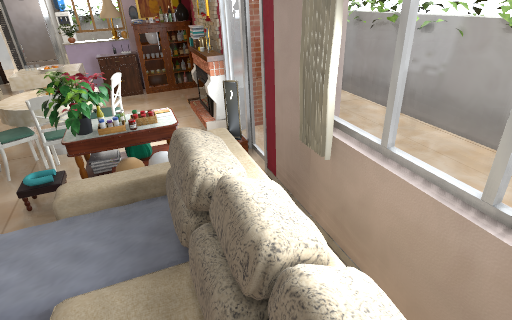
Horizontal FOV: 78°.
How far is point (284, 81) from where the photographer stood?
281.6 cm

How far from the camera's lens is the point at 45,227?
91.74 inches

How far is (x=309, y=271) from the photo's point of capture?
1091mm

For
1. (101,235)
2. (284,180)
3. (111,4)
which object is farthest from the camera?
(111,4)

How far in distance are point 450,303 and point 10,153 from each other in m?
5.412

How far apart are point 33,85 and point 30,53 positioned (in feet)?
8.563

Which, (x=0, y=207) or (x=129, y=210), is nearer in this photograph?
(x=129, y=210)

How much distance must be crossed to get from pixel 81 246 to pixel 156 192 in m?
0.672

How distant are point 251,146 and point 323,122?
2.205m

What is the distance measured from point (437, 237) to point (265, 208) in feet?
2.939

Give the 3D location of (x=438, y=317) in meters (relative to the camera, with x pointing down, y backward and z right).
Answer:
(0.831, -1.683, 0.963)

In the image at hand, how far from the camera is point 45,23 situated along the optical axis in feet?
23.716

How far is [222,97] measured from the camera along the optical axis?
15.392 feet

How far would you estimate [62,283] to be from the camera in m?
1.855

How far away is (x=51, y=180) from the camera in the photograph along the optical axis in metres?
3.232

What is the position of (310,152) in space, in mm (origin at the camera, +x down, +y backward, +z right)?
(-62, -2637, 451)

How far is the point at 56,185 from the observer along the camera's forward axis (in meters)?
3.217

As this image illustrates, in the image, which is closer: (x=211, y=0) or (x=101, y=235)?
(x=101, y=235)

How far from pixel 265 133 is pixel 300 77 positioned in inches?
48.19

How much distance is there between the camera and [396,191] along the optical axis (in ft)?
5.849

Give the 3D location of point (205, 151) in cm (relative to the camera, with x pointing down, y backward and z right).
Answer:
(-5.2, -194.8, -30.8)

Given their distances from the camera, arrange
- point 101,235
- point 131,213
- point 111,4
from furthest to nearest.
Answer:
point 111,4
point 131,213
point 101,235

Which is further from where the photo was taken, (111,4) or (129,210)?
(111,4)
